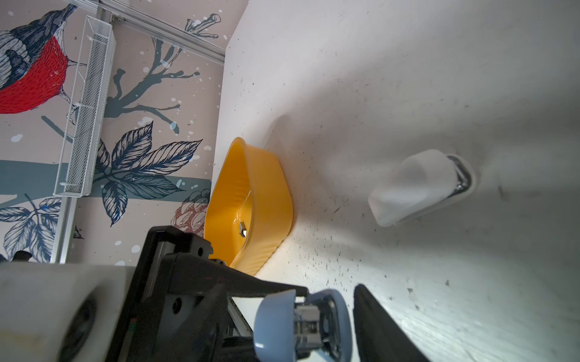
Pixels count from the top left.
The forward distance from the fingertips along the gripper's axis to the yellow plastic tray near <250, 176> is 0.15 m.
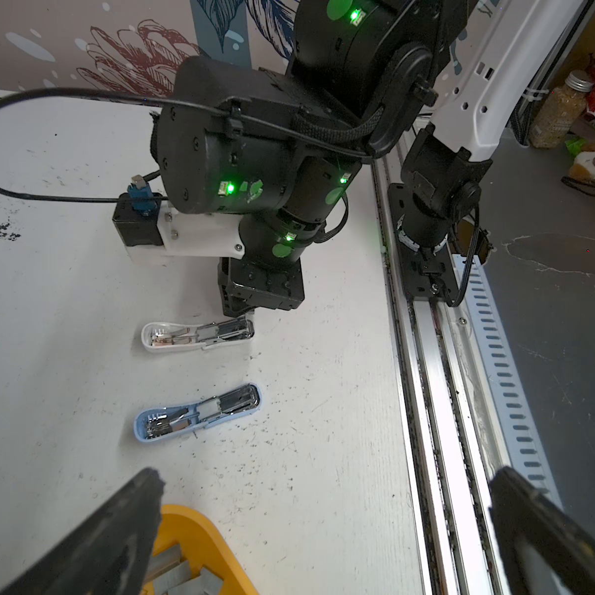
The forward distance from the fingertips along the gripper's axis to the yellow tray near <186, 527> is 0.09 m.
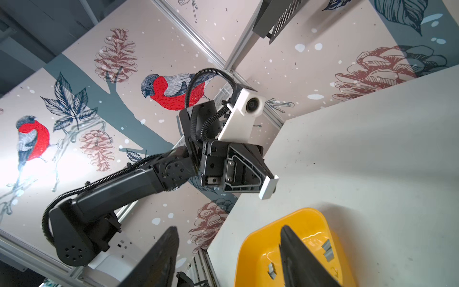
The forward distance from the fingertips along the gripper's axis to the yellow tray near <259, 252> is 0.19 m.
